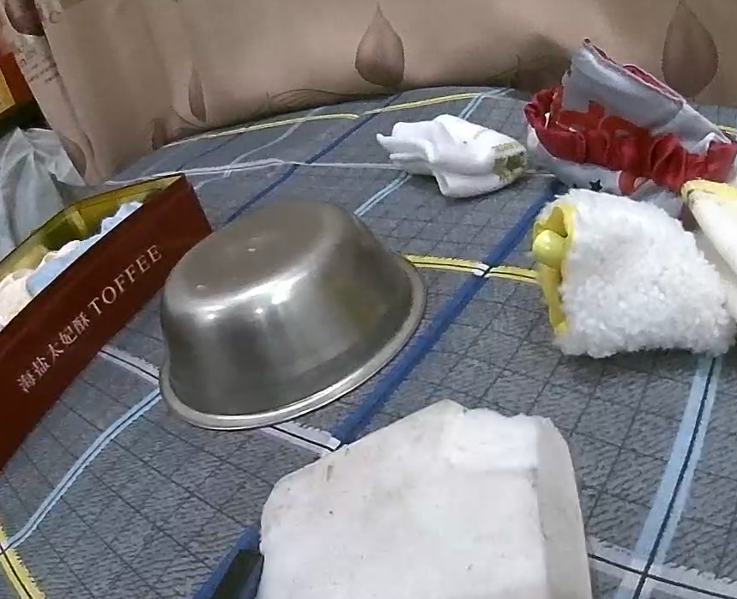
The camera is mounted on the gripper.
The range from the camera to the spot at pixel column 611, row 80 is 20.2 cm.
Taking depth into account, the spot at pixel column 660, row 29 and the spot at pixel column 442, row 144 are 20.8 cm apart.
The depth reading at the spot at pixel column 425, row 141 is 29.7 cm.
